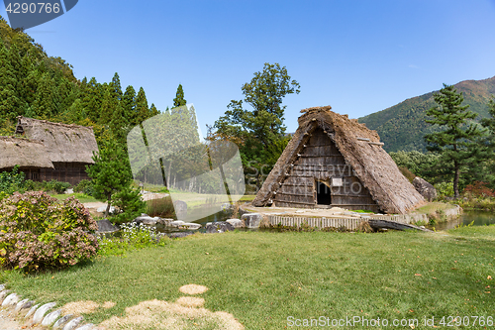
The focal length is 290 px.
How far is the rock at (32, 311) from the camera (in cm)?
430.1
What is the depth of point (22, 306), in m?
4.473
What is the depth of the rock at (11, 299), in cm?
469.5
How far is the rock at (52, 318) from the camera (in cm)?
402.7
